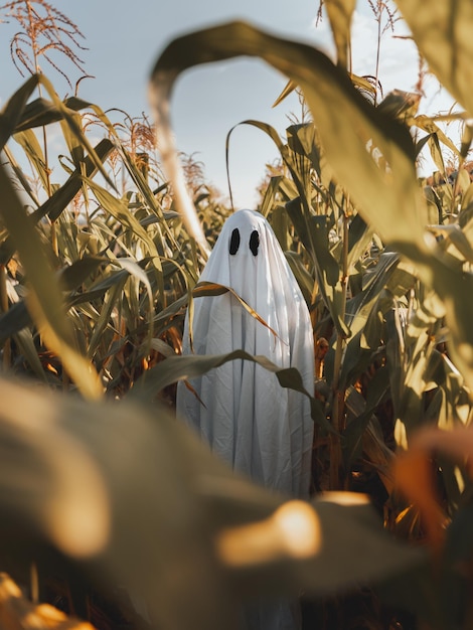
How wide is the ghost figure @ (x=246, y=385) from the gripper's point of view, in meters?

0.55

